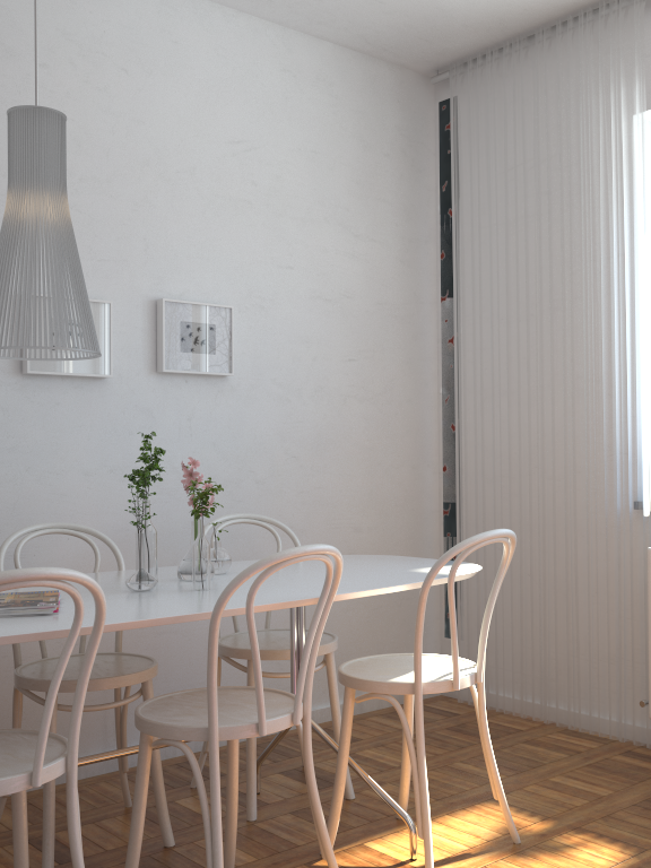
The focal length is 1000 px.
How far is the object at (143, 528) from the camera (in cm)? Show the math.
Endpoints: (142, 485), (142, 592)
Real size ~ 27.7 cm
Apparent size = 592 - 485 = 107 px
Depth = focal length * real size / apparent size = 1000 * 27.7 / 107 = 258.9 cm
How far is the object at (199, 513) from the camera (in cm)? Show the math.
Endpoints: (199, 461), (195, 587)
Real size ~ 35.6 cm
Apparent size = sqrt((199 - 195)**2 + (587 - 461)**2) = 126 px
Depth = focal length * real size / apparent size = 1000 * 35.6 / 126 = 282.5 cm
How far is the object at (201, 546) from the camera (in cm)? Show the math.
Endpoints: (204, 478), (193, 587)
Real size ~ 28.8 cm
Apparent size = sqrt((204 - 193)**2 + (587 - 478)**2) = 110 px
Depth = focal length * real size / apparent size = 1000 * 28.8 / 110 = 261.8 cm
